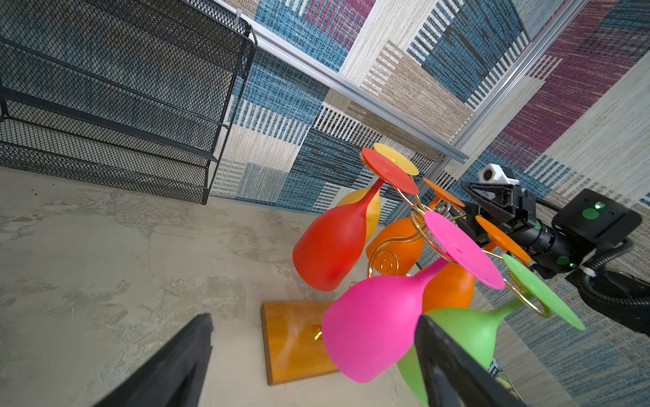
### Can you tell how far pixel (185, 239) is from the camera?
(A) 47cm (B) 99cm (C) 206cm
A

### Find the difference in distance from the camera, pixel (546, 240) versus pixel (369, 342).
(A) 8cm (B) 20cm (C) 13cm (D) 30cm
C

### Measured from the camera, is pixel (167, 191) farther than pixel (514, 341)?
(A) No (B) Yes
A

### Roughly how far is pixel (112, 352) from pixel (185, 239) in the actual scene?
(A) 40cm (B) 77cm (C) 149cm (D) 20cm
D

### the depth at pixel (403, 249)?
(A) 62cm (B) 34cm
B

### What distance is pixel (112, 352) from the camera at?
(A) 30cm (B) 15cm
A

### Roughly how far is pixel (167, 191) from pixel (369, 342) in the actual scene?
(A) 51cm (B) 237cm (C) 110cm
A

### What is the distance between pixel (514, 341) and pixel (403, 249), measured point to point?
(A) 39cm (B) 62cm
B

